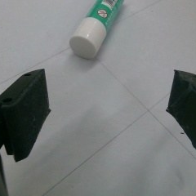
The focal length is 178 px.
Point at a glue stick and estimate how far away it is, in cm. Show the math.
Pixel: (97, 22)
Edges: (84, 19), (107, 31)
Size in the image = √((107 - 84)² + (31 - 19)²) = 26 px
True size ≈ 2.3 cm
Distance = focal length × true size / size in the image = 178 × 2.3 / 26 = 15.7 cm
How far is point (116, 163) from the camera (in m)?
0.121
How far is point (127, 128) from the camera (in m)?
0.133
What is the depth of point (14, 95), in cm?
7.7
